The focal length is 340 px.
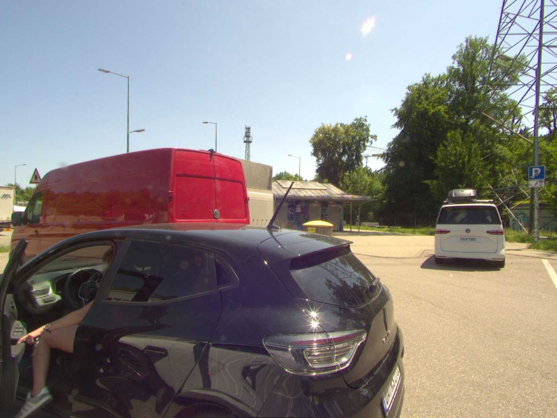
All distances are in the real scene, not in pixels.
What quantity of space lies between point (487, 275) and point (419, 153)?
48359 millimetres

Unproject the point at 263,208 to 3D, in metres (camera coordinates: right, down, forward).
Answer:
(-0.41, -0.02, 9.22)

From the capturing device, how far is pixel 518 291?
6925 millimetres

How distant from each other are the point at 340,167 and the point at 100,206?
60479 mm

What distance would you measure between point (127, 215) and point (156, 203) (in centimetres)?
72

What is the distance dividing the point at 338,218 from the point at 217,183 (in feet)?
84.5

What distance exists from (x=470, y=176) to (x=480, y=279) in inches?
1039

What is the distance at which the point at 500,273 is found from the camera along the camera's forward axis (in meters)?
9.31

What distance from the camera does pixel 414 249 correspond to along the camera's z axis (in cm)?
1615

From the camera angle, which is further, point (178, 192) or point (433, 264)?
point (433, 264)

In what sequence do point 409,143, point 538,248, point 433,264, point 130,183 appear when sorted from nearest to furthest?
1. point 130,183
2. point 433,264
3. point 538,248
4. point 409,143

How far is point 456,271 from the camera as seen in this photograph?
32.2 ft

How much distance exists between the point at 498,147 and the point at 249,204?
5538cm

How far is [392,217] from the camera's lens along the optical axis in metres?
57.5

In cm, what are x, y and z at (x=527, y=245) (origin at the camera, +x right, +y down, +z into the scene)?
(1166, 164, 1613)

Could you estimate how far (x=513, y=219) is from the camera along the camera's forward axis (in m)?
39.0

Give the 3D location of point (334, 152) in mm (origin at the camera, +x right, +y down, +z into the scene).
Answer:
(10565, -10272, 64984)

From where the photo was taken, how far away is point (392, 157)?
51849 mm

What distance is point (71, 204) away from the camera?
6494mm

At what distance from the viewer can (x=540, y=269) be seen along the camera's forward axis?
9.90 m

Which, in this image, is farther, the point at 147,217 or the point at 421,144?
the point at 421,144

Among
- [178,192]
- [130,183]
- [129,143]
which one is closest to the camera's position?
[178,192]

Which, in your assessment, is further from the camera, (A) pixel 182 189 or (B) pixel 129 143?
(B) pixel 129 143
